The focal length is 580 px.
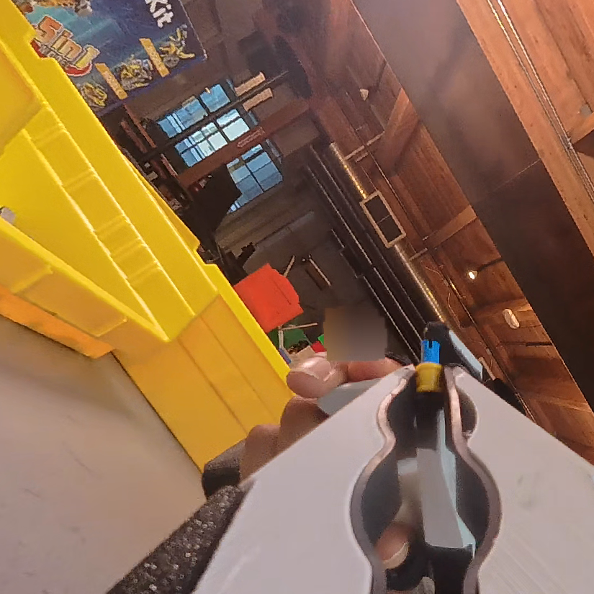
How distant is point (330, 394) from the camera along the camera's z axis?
204 millimetres

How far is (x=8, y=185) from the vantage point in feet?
1.774

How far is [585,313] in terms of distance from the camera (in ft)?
13.703

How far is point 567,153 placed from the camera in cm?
388.8

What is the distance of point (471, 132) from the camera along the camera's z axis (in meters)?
4.457
